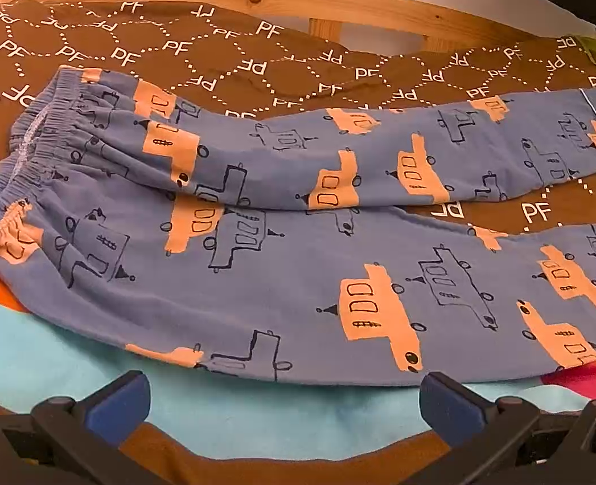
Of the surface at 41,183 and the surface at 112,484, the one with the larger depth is the surface at 41,183.
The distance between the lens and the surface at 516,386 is 0.21 m.
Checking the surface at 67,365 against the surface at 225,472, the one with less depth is the surface at 225,472.
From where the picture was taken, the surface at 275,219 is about 0.33 m away.
